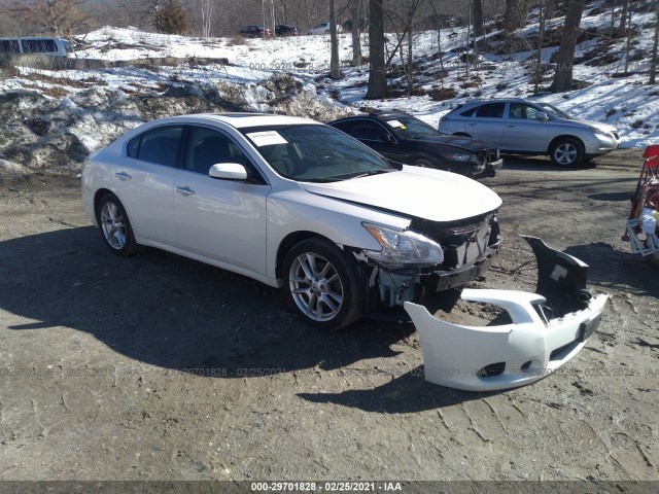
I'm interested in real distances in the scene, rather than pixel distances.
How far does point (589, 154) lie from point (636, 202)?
23.0 feet

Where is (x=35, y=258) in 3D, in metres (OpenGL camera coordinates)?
(-3.32, -0.13, -6.24)

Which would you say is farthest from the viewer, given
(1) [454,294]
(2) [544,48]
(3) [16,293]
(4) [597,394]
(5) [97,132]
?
(2) [544,48]

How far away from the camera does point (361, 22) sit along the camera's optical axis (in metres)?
38.2

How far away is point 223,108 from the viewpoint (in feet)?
49.3

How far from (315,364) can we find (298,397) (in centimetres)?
41

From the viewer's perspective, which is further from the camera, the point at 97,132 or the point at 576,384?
the point at 97,132

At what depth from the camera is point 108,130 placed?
12.3m

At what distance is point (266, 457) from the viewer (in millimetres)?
2957

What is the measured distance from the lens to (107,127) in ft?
40.6

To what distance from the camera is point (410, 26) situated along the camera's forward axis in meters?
23.0

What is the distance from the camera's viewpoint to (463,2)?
105 feet

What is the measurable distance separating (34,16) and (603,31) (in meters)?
33.9

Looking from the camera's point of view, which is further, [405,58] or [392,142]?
[405,58]

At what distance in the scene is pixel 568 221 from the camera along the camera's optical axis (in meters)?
7.54

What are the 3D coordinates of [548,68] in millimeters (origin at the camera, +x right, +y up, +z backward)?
(9530, 7781, -24094)

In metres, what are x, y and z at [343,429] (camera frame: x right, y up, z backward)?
(0.08, -1.05, -3.18)

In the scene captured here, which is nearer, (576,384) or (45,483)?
(45,483)

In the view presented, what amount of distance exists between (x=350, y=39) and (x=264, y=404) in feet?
139

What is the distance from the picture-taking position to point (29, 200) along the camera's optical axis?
910 cm

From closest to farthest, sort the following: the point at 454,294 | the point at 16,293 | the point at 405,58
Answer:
the point at 454,294 < the point at 16,293 < the point at 405,58

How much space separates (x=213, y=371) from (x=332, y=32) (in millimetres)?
28078

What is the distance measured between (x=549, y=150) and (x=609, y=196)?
398cm
